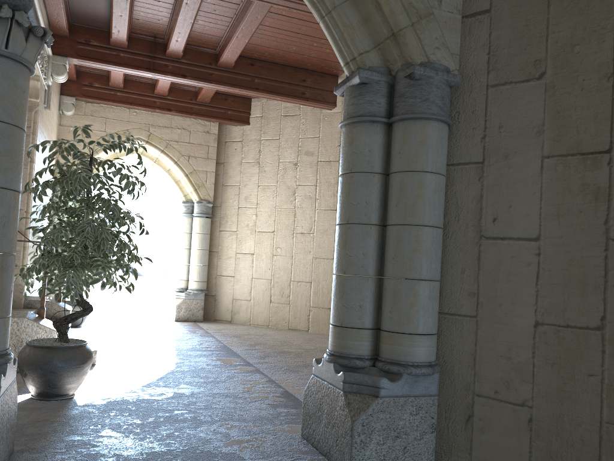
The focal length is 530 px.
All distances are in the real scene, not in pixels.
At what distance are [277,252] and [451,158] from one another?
5257 millimetres

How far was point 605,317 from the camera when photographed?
6.54ft

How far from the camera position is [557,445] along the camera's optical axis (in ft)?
6.80

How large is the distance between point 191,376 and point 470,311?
2350mm

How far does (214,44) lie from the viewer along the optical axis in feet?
19.8

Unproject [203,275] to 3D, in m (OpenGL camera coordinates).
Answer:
(-1.51, -0.30, -7.73)

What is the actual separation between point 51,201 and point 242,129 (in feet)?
16.0

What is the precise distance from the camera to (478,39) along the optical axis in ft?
7.86

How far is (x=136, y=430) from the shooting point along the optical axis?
260 cm

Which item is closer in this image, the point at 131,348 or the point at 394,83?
the point at 394,83

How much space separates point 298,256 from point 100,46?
354 cm

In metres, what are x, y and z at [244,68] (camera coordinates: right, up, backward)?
(-0.75, 2.22, -6.32)

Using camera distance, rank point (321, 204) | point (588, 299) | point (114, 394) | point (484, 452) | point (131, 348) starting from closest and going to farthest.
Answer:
point (588, 299) → point (484, 452) → point (114, 394) → point (131, 348) → point (321, 204)

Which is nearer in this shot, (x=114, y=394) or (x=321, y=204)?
(x=114, y=394)

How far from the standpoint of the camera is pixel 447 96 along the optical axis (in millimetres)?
2334

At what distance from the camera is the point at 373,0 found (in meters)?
2.30

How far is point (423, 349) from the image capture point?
7.44 feet

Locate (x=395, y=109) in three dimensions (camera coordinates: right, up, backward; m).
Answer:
(0.39, 0.65, -2.37)

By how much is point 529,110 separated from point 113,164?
88.6 inches

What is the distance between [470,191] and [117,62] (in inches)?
189

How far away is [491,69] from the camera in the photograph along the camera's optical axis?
235 centimetres

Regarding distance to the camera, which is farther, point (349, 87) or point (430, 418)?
point (349, 87)

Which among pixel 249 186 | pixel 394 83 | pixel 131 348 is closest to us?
pixel 394 83
